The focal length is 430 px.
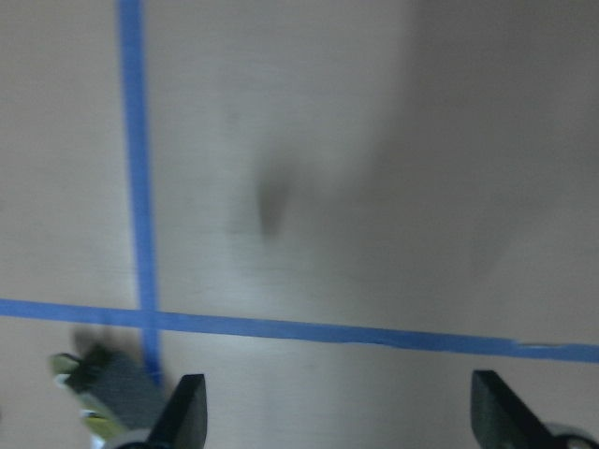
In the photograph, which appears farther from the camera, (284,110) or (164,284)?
(164,284)

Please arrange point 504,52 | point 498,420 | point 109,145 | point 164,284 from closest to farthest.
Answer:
1. point 498,420
2. point 504,52
3. point 109,145
4. point 164,284

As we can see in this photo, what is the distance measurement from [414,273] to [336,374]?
2.61 inches

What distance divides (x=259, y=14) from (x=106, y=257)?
128 millimetres

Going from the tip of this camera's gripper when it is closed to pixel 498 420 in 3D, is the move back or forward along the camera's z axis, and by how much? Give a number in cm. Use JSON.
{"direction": "back", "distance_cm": 3.7}

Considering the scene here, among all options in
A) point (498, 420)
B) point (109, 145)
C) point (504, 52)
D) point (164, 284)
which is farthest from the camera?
point (164, 284)

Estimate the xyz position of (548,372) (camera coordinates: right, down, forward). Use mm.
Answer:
(120, 71, 210)

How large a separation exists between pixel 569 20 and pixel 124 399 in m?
0.245

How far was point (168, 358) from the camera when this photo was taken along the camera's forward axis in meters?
0.220

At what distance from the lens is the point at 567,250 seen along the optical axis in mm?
188

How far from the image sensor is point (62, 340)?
22.1cm

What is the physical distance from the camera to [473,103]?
170mm

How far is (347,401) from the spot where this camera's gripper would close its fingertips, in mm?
71

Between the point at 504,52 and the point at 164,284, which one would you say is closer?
the point at 504,52

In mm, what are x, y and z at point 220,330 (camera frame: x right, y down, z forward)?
(-40, 51, 213)

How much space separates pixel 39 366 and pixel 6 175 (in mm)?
103

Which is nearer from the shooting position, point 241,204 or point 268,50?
point 268,50

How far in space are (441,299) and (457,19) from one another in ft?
0.386

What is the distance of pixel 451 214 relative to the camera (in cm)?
18.6

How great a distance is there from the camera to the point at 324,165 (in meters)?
0.182

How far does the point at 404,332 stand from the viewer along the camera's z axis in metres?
0.207

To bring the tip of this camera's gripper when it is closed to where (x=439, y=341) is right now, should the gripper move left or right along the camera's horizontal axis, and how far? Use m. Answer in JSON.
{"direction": "right", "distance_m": 0.053}

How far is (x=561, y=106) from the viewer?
0.168 metres

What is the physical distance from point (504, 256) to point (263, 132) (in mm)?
118

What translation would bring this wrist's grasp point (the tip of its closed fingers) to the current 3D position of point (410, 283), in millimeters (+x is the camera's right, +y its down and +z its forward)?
(37, -31, 38)

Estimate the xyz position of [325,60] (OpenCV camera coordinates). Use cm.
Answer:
(0.9, -6.4, 16.8)

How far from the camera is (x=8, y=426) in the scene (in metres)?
0.244
